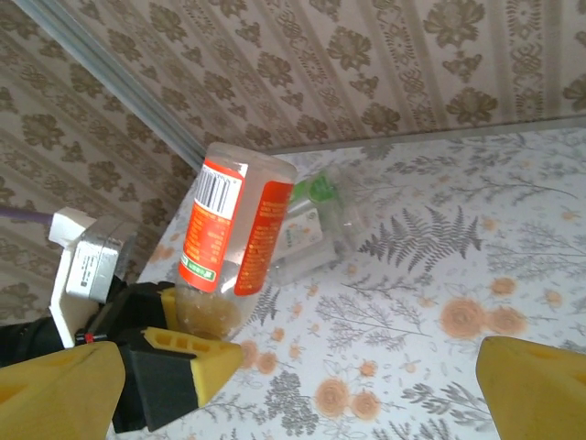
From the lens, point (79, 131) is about 705 mm away.
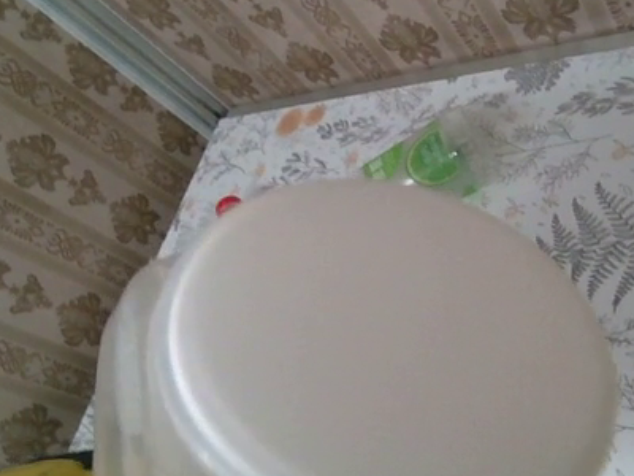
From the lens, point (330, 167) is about 643 mm away.
